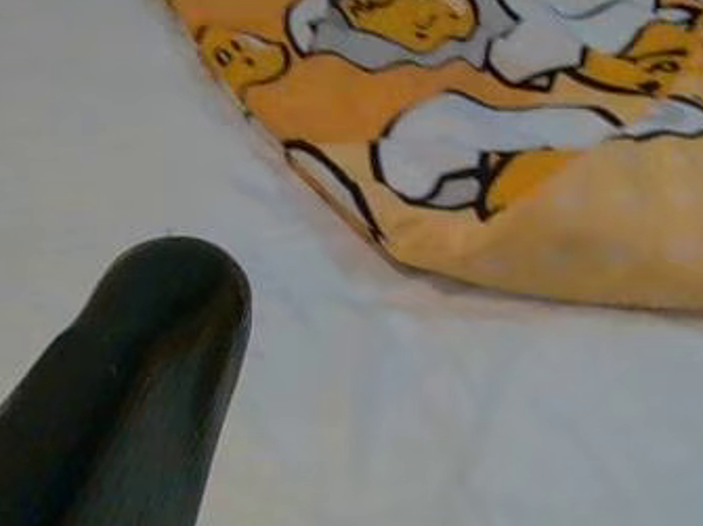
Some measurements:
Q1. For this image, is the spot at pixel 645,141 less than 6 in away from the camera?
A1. No.

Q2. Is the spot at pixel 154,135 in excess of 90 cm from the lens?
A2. No.

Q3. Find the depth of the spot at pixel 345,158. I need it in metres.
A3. 0.443

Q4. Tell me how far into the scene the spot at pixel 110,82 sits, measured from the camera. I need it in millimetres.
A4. 568

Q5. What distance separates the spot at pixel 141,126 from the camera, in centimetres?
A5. 51.6

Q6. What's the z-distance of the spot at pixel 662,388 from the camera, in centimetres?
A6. 31.1

